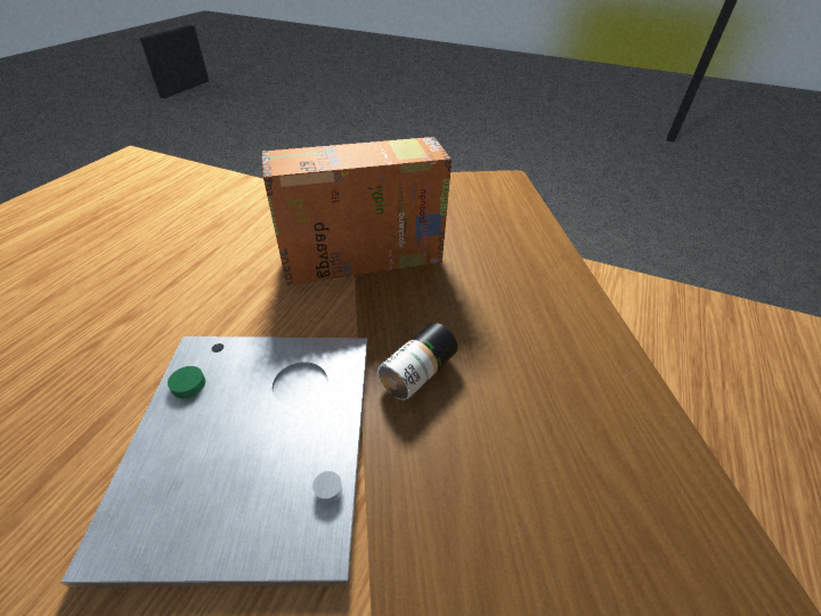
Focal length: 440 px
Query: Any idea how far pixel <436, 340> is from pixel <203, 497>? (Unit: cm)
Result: 19.0 cm
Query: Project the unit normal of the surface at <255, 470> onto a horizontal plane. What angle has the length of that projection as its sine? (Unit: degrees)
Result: 0 degrees
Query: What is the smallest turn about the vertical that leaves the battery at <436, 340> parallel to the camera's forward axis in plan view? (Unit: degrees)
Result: 39 degrees
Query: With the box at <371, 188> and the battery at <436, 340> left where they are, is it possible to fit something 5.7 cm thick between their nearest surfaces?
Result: yes
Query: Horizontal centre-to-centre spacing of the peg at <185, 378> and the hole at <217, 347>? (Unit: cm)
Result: 3.9 cm
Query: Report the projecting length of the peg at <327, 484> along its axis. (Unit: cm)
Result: 0.8 cm
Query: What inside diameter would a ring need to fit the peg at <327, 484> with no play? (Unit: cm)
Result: 1.8 cm
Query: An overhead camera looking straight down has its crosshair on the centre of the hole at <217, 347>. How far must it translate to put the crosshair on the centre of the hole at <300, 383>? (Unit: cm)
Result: 8.2 cm
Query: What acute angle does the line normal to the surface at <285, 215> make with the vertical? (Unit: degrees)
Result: 90 degrees
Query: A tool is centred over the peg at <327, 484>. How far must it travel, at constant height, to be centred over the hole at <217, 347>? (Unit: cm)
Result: 16.0 cm
